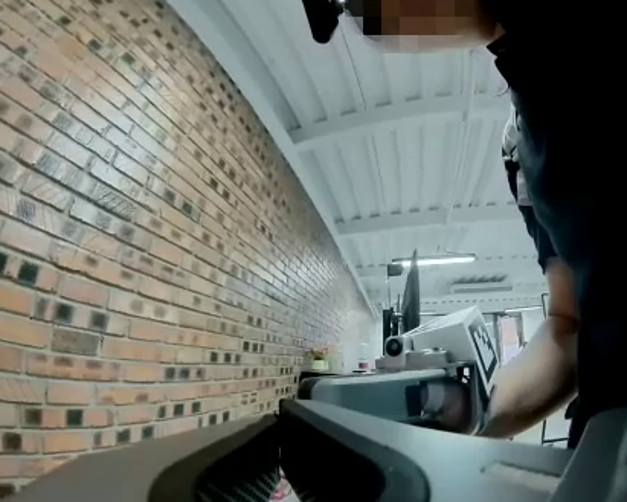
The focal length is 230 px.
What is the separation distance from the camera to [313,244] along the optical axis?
2.018m

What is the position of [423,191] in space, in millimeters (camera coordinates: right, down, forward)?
(1287, -717, 2648)

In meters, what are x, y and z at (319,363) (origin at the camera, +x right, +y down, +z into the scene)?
(0.063, 0.864, 1.636)

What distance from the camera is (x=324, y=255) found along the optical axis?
90.47 inches

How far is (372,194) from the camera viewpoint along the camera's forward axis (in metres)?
2.735

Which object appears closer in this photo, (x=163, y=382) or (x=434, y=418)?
(x=434, y=418)

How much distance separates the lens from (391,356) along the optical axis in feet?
0.626

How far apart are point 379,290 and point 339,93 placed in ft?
12.206

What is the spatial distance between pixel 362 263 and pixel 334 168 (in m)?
2.347

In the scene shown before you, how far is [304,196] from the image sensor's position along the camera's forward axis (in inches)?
76.19

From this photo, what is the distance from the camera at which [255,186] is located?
1209mm

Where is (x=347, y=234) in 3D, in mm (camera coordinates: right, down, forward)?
(461, -234, 3203)

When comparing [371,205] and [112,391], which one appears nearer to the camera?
[112,391]

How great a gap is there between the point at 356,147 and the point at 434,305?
4253 mm

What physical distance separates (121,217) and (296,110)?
170.6 centimetres

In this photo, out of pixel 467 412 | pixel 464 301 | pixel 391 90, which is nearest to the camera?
pixel 467 412

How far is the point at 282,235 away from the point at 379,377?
137.3cm

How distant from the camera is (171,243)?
2.154 feet

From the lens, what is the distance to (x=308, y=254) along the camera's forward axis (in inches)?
73.96

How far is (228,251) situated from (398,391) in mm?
908

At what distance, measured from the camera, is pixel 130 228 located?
1.722 ft

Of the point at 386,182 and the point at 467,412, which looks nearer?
the point at 467,412

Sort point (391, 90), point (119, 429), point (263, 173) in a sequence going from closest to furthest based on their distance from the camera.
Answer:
point (119, 429), point (263, 173), point (391, 90)
